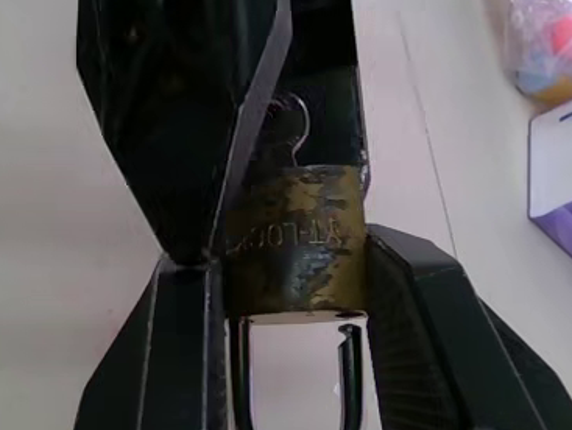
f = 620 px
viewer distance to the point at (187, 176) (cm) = 8.2
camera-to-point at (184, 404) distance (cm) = 6.2
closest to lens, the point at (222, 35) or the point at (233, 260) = point at (222, 35)
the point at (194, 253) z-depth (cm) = 8.7
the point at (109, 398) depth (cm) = 6.3
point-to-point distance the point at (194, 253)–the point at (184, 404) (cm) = 2.9
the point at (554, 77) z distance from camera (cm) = 41.0
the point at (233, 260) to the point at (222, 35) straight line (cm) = 3.5
